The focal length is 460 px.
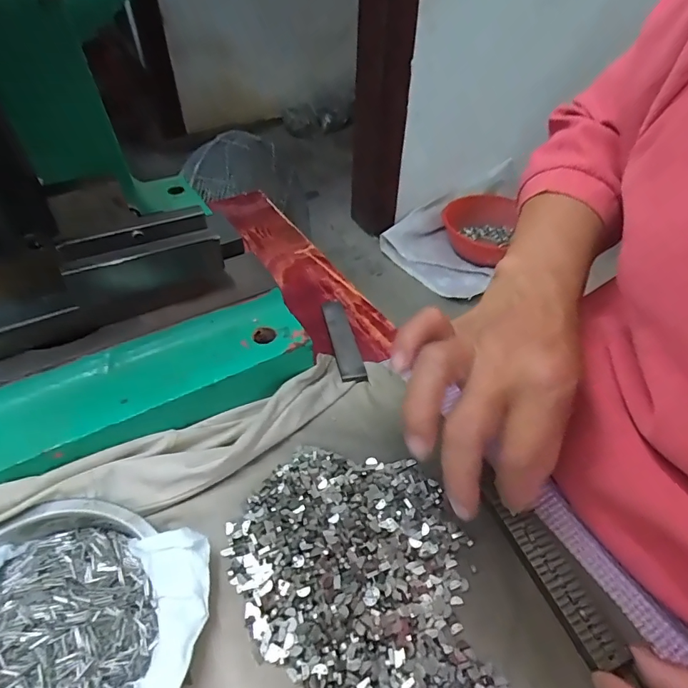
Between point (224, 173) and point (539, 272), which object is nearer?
point (539, 272)

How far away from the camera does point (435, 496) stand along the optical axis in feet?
0.867

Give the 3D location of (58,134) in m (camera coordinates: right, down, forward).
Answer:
(-0.255, -0.187, 0.409)

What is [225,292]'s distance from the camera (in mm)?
301

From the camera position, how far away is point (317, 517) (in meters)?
0.247

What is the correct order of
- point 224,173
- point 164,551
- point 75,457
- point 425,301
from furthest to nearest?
point 425,301, point 224,173, point 75,457, point 164,551

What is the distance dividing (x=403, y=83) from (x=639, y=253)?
56.14 inches

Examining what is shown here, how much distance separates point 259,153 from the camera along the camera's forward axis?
112.4cm

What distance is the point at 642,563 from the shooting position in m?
0.225

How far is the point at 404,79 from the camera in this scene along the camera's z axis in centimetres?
141.7

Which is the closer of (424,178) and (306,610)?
(306,610)

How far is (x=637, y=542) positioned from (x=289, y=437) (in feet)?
0.628

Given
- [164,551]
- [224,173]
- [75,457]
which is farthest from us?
[224,173]

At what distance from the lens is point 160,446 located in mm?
260

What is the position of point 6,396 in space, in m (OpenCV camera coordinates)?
(-0.178, 0.028, 0.241)

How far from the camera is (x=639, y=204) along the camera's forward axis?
0.732 ft

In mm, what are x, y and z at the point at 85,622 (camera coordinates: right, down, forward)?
(-122, 131, 216)

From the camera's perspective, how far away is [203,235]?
0.889 ft

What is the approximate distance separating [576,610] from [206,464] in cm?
19.7

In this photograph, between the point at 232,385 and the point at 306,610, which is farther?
the point at 232,385

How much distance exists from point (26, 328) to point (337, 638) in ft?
0.741

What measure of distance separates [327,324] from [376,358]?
0.048m

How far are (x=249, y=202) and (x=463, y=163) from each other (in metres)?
1.427
